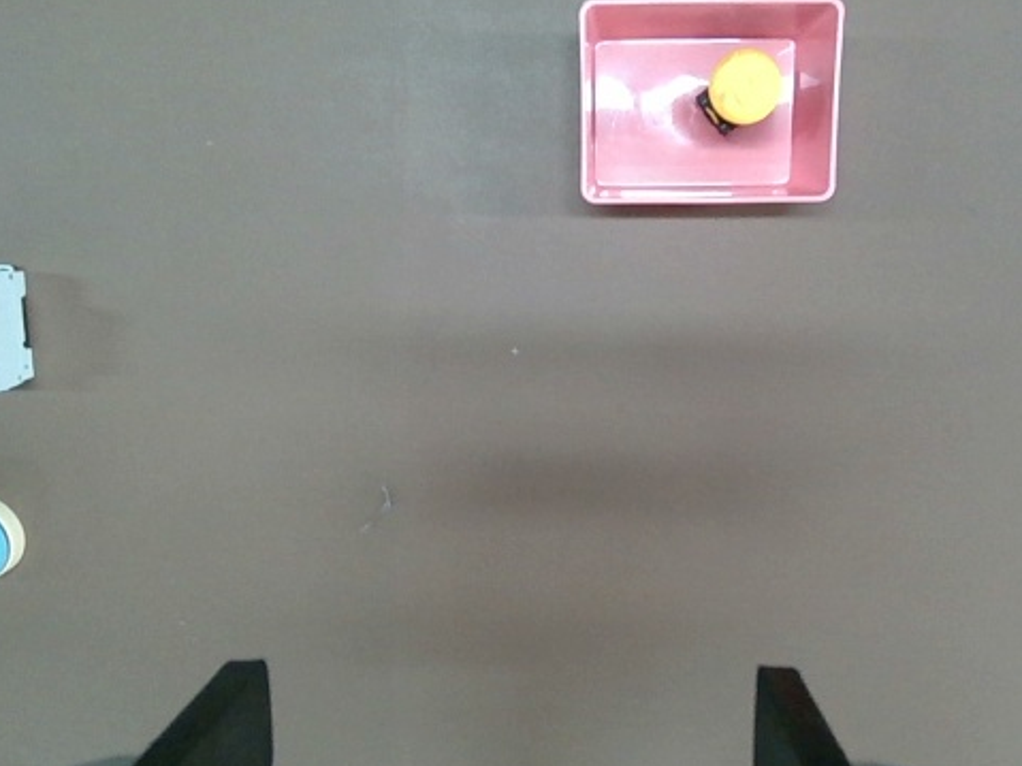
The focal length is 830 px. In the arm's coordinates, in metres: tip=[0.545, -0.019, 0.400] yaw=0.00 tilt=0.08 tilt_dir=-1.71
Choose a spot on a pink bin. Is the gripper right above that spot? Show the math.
Pink bin: pixel (647, 52)
Going straight down, the gripper lands at: (559, 358)
Offset right in the picture ≈ 0.059 m
Offset up in the picture ≈ 0.196 m
Picture right, in the arm's axes = (cos(yaw), sin(yaw)) = (cos(0.00), sin(0.00)) = (1.000, 0.000)
Picture up, in the arm's axes = (-sin(yaw), cos(yaw)) = (0.000, 1.000)
Move = offset right × picture right + offset up × picture up = 0.059 × (1.000, 0.000) + 0.196 × (0.000, 1.000) = (0.059, 0.196) m
Target = tip + move = (0.545, -0.019) + (0.059, 0.196) = (0.604, 0.177) m
Length of the move = √(0.059² + 0.196²) = 0.205 m
Lined up (within 0.02 m)? 0.205 ≥ 0.02, so no
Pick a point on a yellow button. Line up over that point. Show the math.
Yellow button: pixel (747, 80)
Going straight down, the gripper lands at: (559, 358)
Offset right in the picture ≈ 0.106 m
Offset up in the picture ≈ 0.165 m
Picture right, in the arm's axes = (cos(yaw), sin(yaw)) = (cos(0.00), sin(0.00)) = (1.000, 0.000)
Picture up, in the arm's axes = (-sin(yaw), cos(yaw)) = (0.000, 1.000)
Move = offset right × picture right + offset up × picture up = 0.106 × (1.000, 0.000) + 0.165 × (0.000, 1.000) = (0.106, 0.165) m
Target = tip + move = (0.545, -0.019) + (0.106, 0.165) = (0.651, 0.146) m
Length of the move = √(0.106² + 0.165²) = 0.196 m
Lined up to begin with (within 0.02 m)? 0.196 ≥ 0.02, so no
